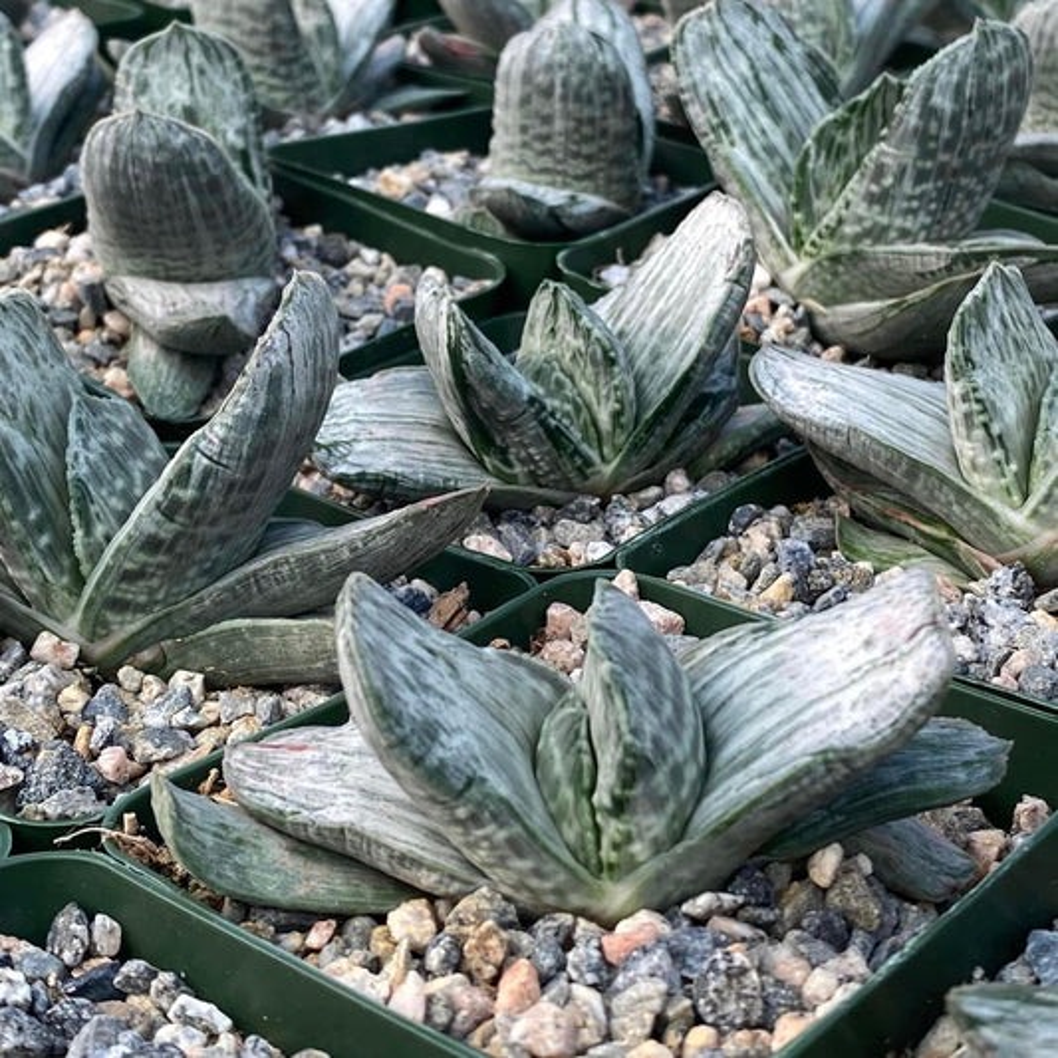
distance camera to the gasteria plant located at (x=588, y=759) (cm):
37.8
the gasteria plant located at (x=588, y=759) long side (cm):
10.4
